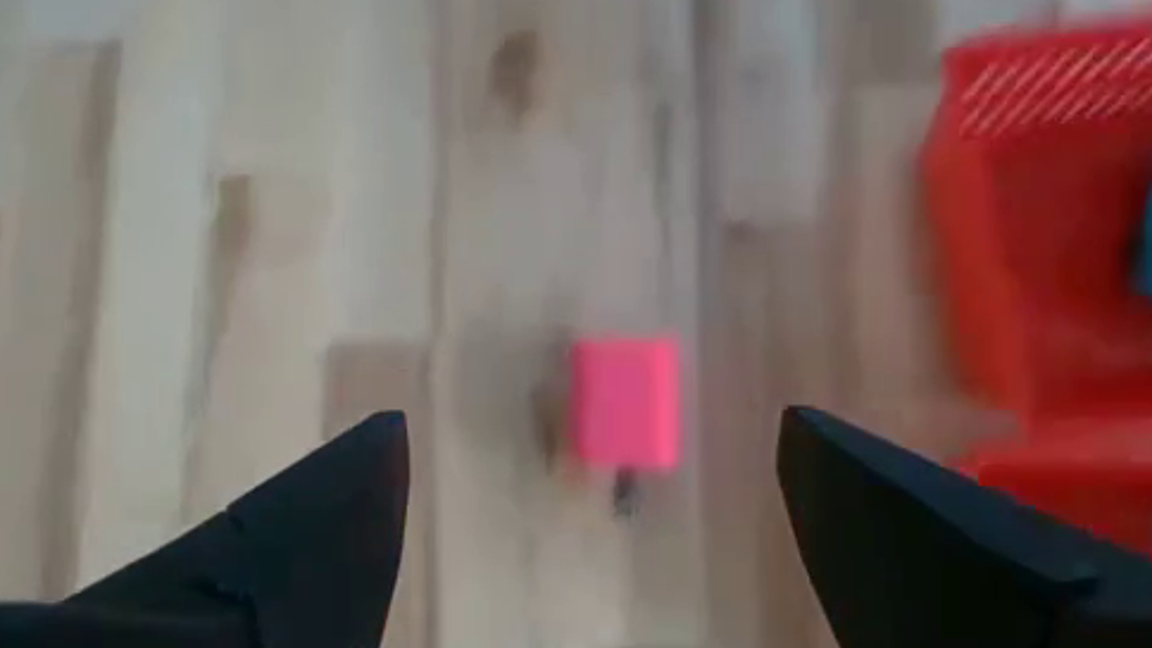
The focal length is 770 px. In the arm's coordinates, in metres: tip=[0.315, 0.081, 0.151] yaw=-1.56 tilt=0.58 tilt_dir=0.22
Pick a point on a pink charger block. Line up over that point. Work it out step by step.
Pink charger block: pixel (624, 368)
Spot straight below the gripper: (627, 454)
Offset right in the picture ≈ 0.000 m
Offset up in the picture ≈ 0.025 m
Picture right, in the arm's axes = (cos(yaw), sin(yaw)) = (cos(-1.56), sin(-1.56)) = (0.011, -1.000)
Picture up, in the arm's axes = (-sin(yaw), cos(yaw)) = (1.000, 0.011)
Move = offset right × picture right + offset up × picture up = 0.000 × (0.011, -1.000) + 0.025 × (1.000, 0.011) = (0.025, 0.000) m
Target = tip + move = (0.315, 0.081) + (0.025, 0.000) = (0.340, 0.081) m
Length of the move = √(0.025² + 0.000²) = 0.025 m
Already lined up (within 0.02 m)? 0.025 ≥ 0.02, so no
